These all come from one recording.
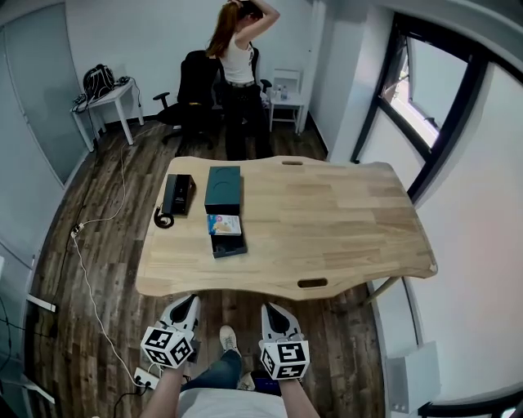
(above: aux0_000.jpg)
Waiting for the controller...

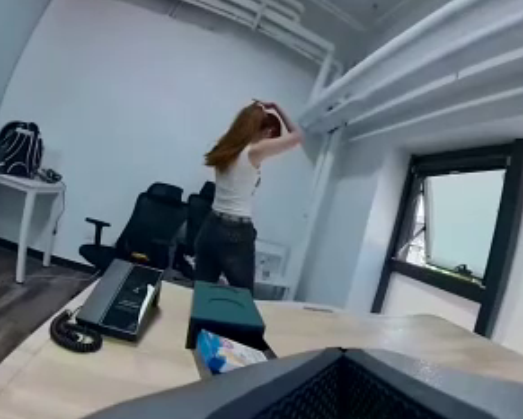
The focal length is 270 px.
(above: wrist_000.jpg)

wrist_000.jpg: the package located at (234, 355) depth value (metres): 0.43
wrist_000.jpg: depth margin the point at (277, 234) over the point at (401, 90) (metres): 1.43
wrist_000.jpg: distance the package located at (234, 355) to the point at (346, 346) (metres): 0.37
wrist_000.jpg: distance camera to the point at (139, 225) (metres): 2.33
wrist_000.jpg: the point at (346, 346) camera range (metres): 0.65
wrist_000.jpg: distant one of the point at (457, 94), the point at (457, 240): point at (457, 240)
